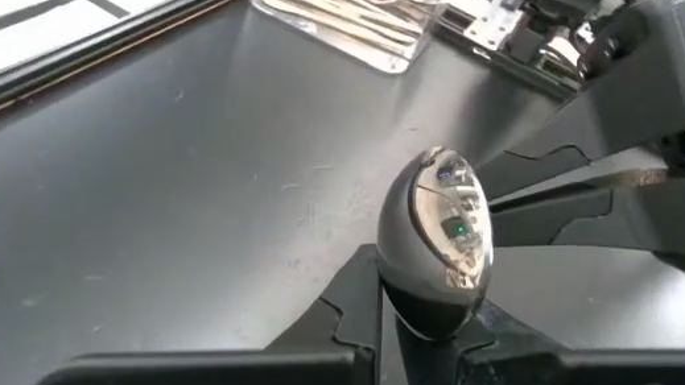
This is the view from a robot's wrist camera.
The depth of the spoon at (438,230) is 7.2 centimetres.
From the spoon at (438,230) to the point at (302,30) it is 52.9 centimetres.
From the lens, the point at (263,318) is about 31.3 centimetres away.
For the point at (552,4) versus the point at (174,273), closer to the camera is the point at (174,273).
The point at (166,230) is at a depth of 34.0 centimetres.
A straight line from the point at (297,116) to the point at (174,273) would be 20.7 centimetres long.
